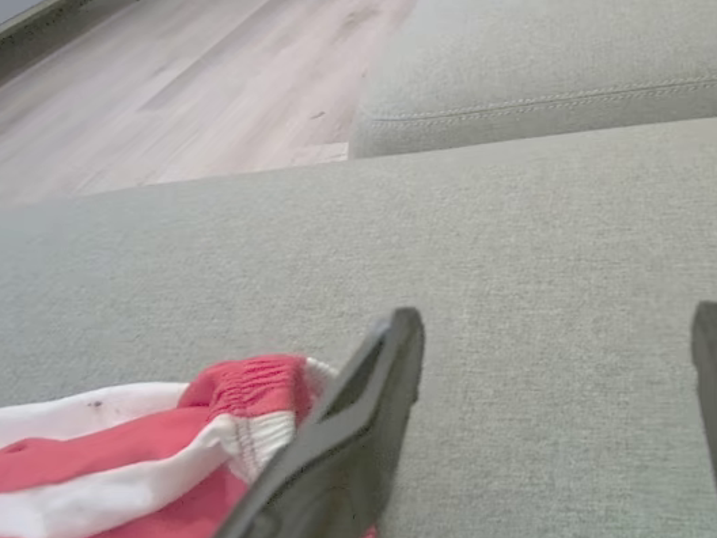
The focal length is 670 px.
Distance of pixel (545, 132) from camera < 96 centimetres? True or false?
True.
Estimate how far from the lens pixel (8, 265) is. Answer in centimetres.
~49.3 centimetres.
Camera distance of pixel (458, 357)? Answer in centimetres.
~27.1 centimetres.
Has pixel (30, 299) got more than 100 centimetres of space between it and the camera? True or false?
False.
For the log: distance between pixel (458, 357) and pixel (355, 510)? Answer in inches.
~7.6 inches.
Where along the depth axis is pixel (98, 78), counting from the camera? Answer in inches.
~91.0 inches.
